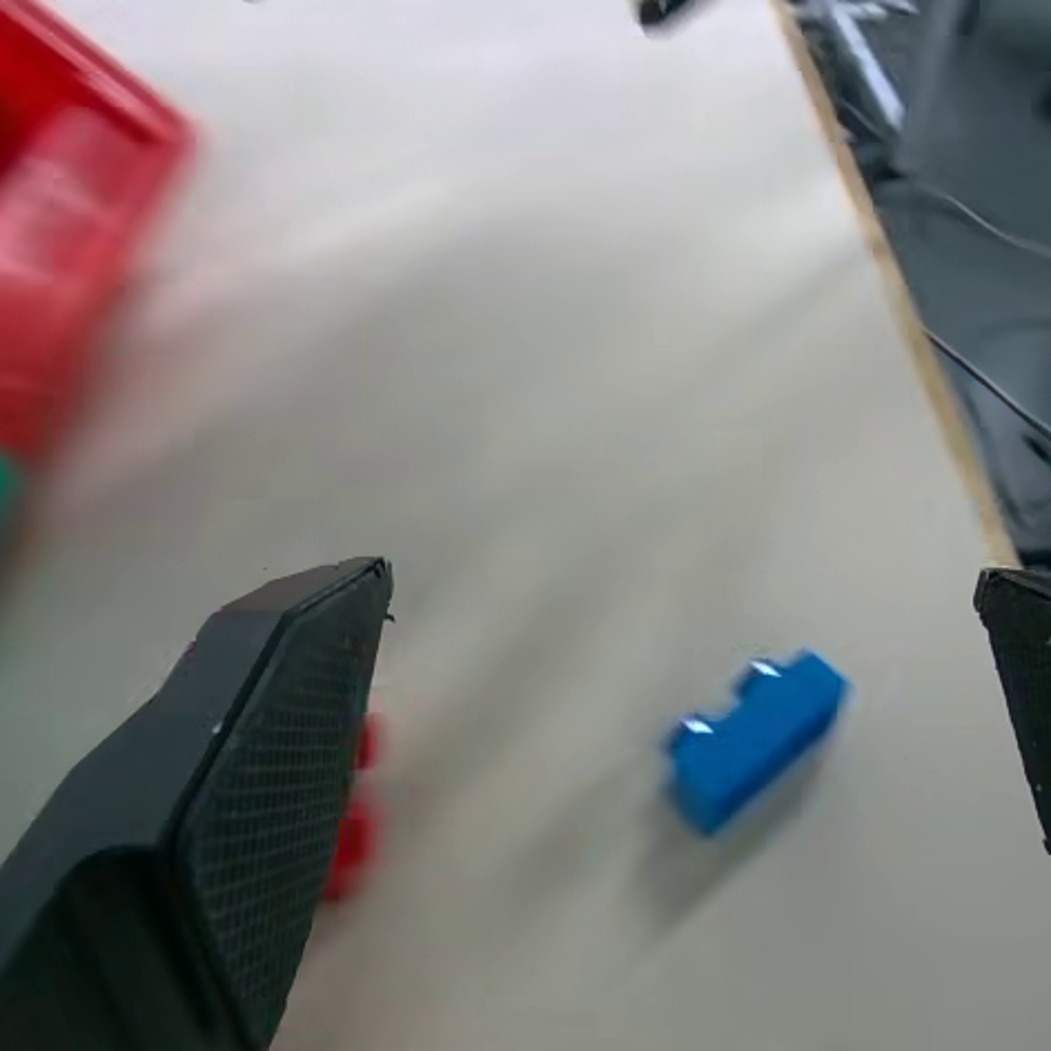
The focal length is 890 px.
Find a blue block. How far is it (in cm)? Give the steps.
Position in the image: (753, 738)
Edges: (672, 803), (826, 661)
Span in the image = √((826 − 672)² + (803 − 661)²) = 209 px
Real span ≈ 3.7 cm
Depth = focal length × real span / span in the image = 890 × 3.7 / 209 = 15.8 cm
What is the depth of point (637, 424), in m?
0.209
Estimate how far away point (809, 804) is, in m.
0.153
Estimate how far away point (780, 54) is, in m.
0.328
